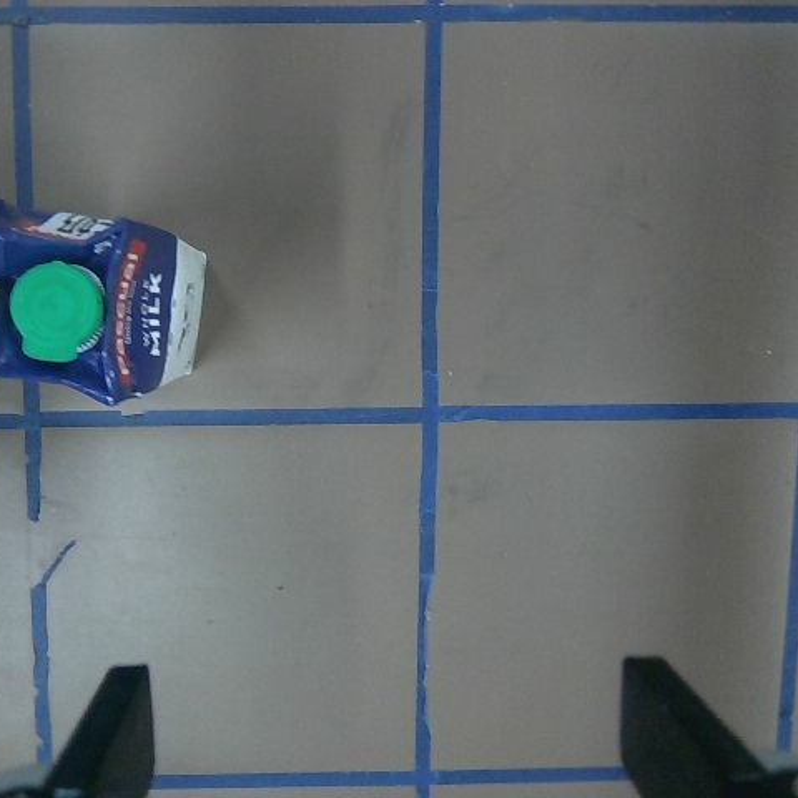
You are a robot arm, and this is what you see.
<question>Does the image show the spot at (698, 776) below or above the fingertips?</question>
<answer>below</answer>
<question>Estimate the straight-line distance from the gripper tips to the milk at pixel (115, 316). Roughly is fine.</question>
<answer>about 20 cm</answer>
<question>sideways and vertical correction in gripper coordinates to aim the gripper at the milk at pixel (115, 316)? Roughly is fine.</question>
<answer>10 cm to the left, 7 cm up</answer>
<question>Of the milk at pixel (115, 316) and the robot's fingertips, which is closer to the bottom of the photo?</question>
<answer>the robot's fingertips</answer>
